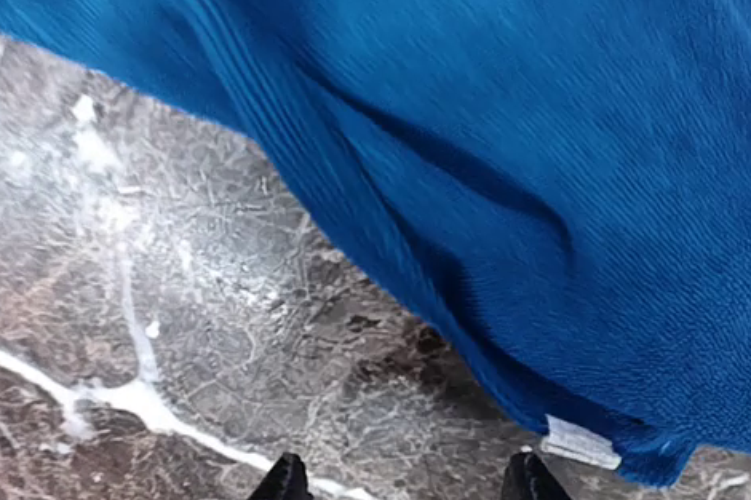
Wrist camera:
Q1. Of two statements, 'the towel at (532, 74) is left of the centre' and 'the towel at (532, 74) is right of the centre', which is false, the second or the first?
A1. the first

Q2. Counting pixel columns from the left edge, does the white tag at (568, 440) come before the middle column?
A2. no

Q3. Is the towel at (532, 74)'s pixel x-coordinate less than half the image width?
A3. no

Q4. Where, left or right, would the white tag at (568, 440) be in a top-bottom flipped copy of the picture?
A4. right

